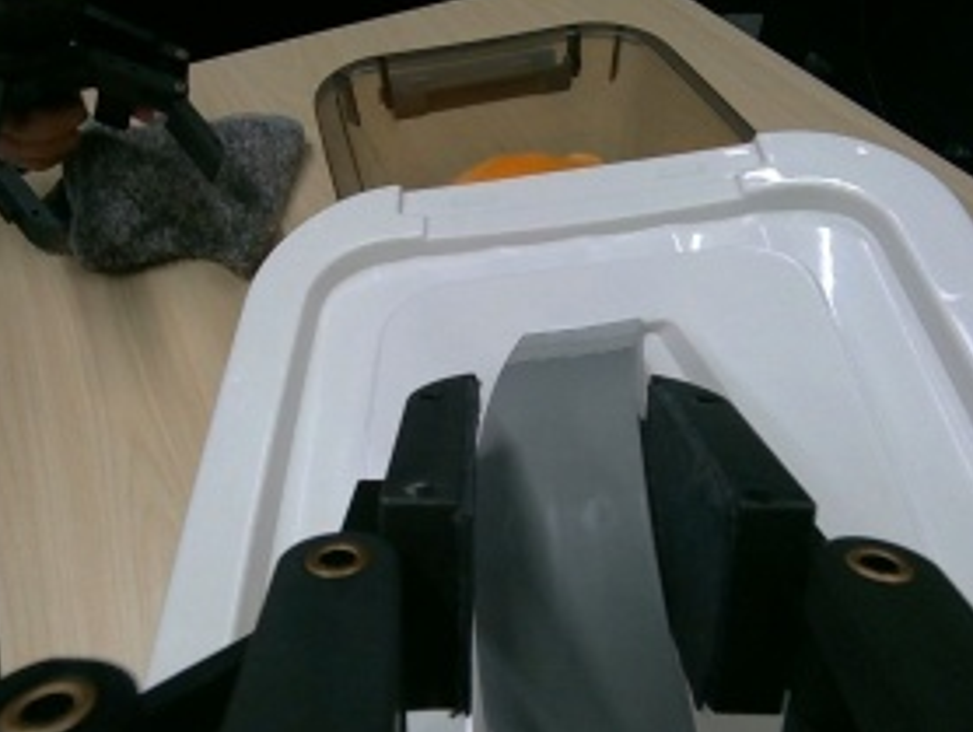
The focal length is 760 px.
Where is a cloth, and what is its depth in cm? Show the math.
Location: (148, 215)
Endpoints: (50, 196), (288, 196)
Size in pixels = 288 − 50 = 238 px
Actual size ≈ 14.1 cm
Distance from the camera = focal length × actual size ÷ size in pixels = 760 × 14.1 ÷ 238 = 45.0 cm
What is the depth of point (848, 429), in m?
0.159
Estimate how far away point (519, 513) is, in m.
0.089
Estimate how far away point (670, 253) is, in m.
0.190
